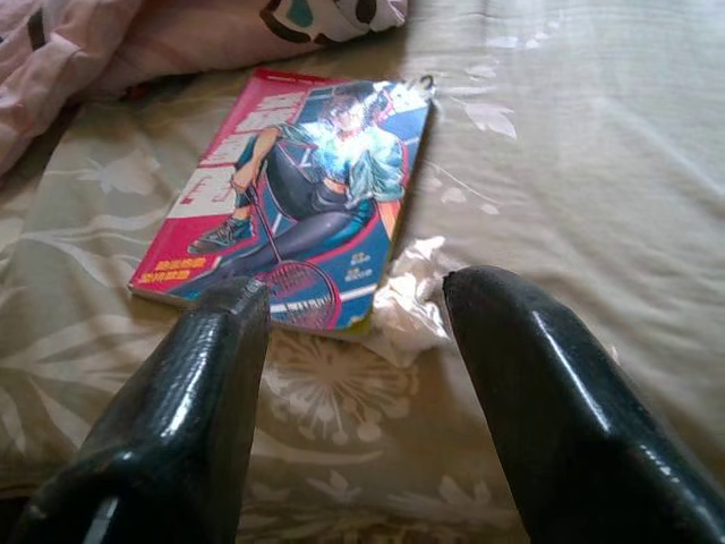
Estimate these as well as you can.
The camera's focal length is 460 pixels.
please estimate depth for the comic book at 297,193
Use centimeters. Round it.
24 centimeters
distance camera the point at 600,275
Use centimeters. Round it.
20 centimeters
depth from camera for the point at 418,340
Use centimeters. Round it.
19 centimeters
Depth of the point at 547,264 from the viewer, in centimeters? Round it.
21 centimeters
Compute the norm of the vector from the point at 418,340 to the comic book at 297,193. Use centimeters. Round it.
10 centimeters
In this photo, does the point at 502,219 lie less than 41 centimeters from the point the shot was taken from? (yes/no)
yes
